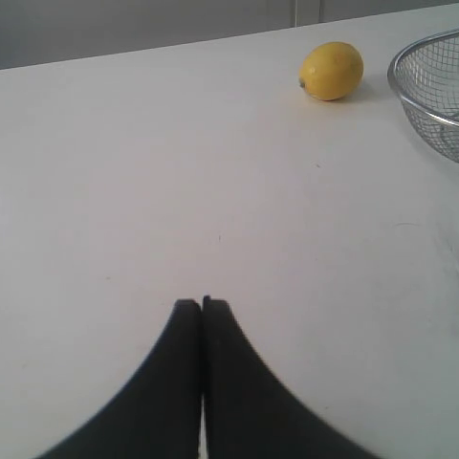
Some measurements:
- L/R of the basket seen at x=446, y=76 w.r.t. gripper: right
- L/R of the lemon seen at x=333, y=69 w.r.t. gripper: right
- fingertip advance needed to reach the lemon seen at x=333, y=69: 379 mm
